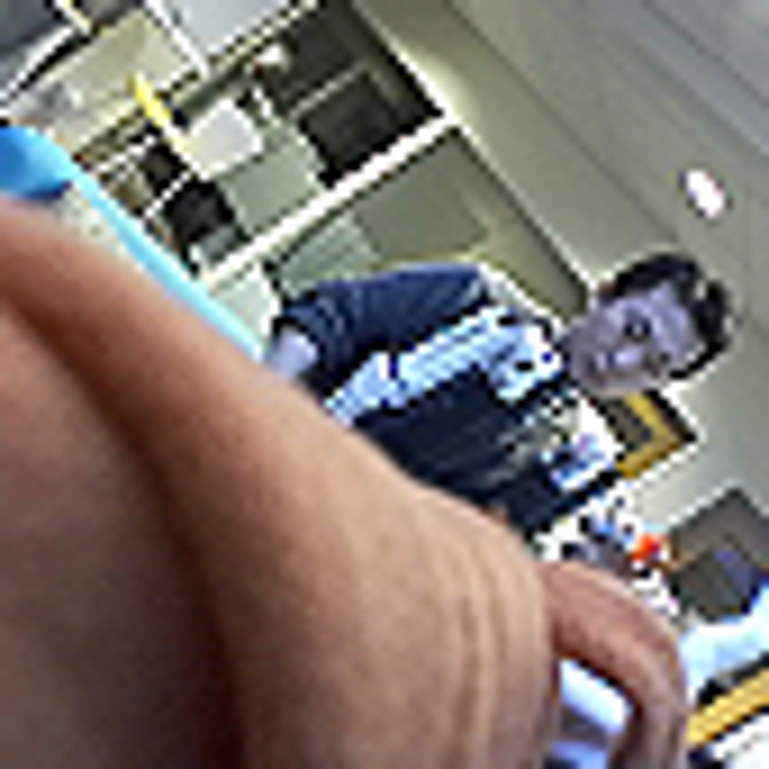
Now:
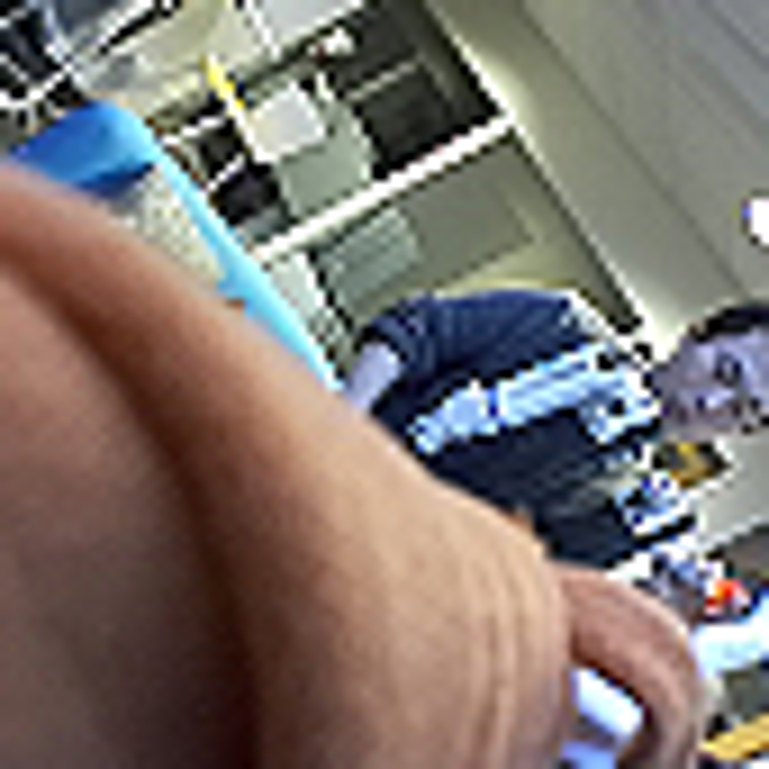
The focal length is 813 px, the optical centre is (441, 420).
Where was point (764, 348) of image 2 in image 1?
[671, 302]
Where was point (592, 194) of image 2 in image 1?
[534, 179]
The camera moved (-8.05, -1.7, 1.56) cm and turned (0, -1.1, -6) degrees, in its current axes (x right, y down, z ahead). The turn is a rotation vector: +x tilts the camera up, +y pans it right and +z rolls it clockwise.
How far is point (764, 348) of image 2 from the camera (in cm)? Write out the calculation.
Same point in image 1: (671, 302)
Lens distortion: small
With the camera's turn undone = (671, 302) rotated by (0, 1.1, 6) degrees = (699, 327)
Shift in x = 699 - 764 = -65 px
Pixels from centre = 699 - 441 = 258 px
Depth = (focal length * move right - pixels from centre * move ahead) / shift = (813 * (-8.05) - 258 * 1.56) / (-65) = (-6544.65 - 402.48) / (-65) = -6947.13 / (-65) = 106.9 cm
